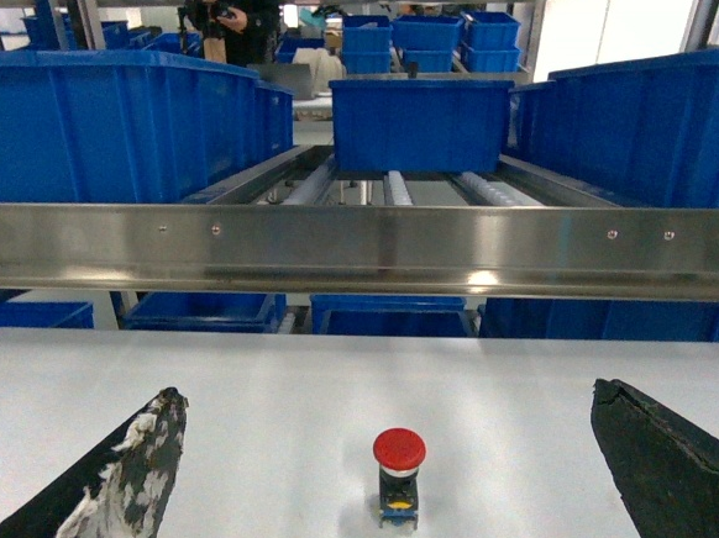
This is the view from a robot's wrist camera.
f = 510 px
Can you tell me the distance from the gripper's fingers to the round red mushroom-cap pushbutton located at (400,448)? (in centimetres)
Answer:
28.0
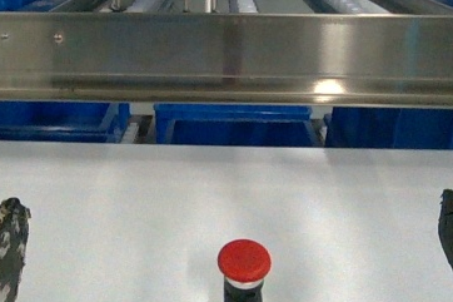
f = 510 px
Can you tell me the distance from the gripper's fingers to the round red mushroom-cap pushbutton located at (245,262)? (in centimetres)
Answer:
27.9
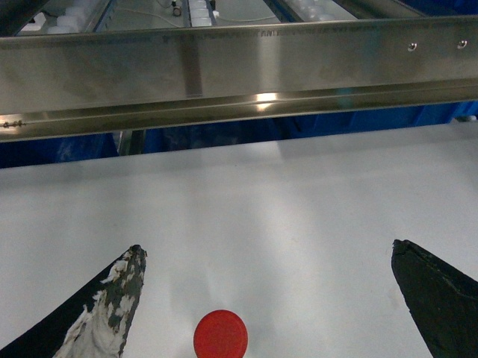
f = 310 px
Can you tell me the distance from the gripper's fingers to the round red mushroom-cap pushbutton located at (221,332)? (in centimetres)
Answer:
13.6
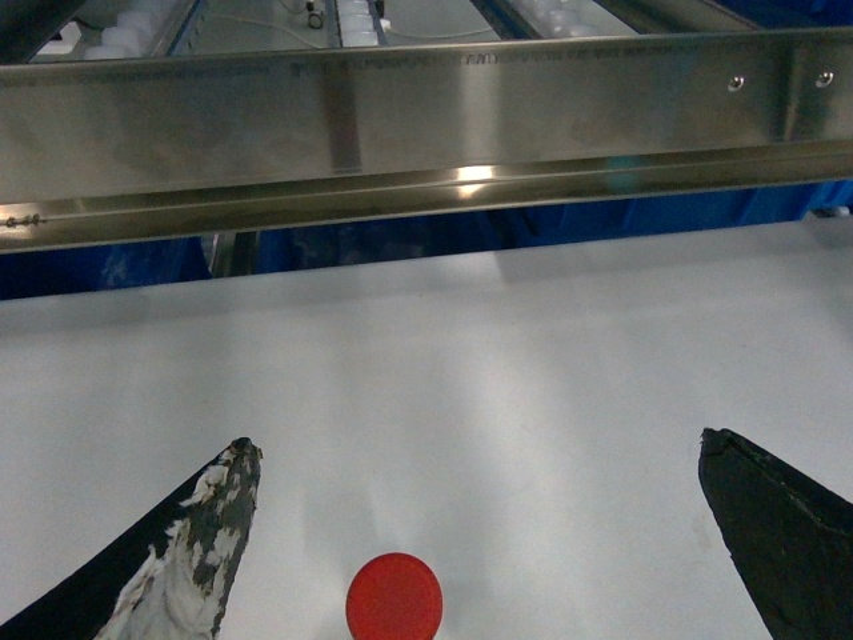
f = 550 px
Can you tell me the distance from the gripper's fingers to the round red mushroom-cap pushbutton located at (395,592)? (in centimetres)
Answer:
13.5
